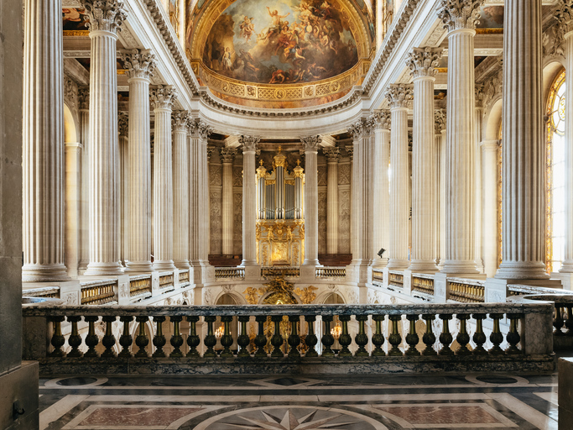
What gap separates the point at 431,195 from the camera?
21.7m

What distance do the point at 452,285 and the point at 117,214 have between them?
10.8 m

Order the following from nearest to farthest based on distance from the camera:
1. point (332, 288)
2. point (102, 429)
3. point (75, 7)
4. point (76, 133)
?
point (102, 429) < point (75, 7) < point (76, 133) < point (332, 288)

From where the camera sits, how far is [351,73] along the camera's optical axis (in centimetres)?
3418

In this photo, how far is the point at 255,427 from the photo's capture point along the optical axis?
487 centimetres

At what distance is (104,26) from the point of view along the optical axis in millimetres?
17039

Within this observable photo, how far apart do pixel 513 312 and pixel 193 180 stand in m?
25.8

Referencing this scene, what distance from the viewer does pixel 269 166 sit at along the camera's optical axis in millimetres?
39555

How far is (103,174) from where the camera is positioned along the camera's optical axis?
17.2m

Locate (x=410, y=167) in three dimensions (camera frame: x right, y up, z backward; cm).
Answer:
(904, 345, -3988)

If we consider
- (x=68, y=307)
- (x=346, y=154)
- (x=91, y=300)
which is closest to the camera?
(x=68, y=307)

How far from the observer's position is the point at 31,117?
12359 mm

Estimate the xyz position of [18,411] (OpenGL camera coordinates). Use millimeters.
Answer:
(-1981, -1445, -4022)

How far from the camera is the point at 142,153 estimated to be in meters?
21.8

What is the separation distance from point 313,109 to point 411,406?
101 feet

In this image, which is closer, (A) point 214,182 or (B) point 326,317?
(B) point 326,317

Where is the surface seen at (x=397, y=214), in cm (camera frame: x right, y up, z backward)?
(527, 2, -2607)

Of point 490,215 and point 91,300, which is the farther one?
point 490,215

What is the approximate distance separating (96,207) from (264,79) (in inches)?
847

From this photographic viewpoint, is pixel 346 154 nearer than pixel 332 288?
No

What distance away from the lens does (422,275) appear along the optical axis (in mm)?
20144

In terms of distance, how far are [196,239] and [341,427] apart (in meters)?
27.2

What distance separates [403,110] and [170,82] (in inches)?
437
